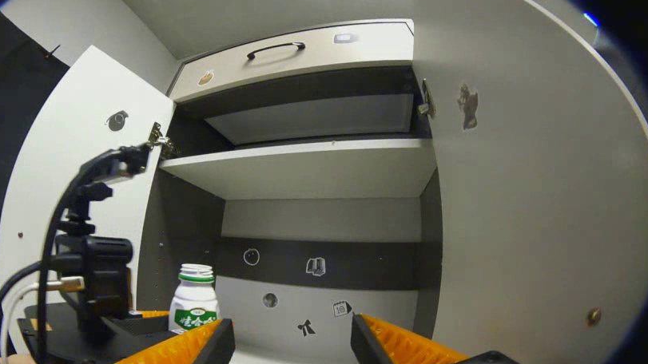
Question: I need to know which is nearer the camera, the surface at [486, 259] or the handle at [278, 46].
(A) the handle at [278, 46]
(B) the surface at [486, 259]
Answer: B

Question: I want to know how far the surface at [85, 98] is from the camera.
(A) 112 mm
(B) 245 mm
Answer: B

Question: Can you tell me whether the surface at [447, 362] or the surface at [309, 70] is closer to the camera?
(A) the surface at [309, 70]
(B) the surface at [447, 362]
Answer: B

Question: Please tell me the depth of the surface at [403, 216] as seen from the camera.
(A) 2181 mm
(B) 256 mm
(C) 523 mm
(D) 1069 mm
Answer: C

Question: Which one is closer to the lens, the surface at [300, 13] or the surface at [153, 132], in this image?
(A) the surface at [300, 13]
(B) the surface at [153, 132]
Answer: B

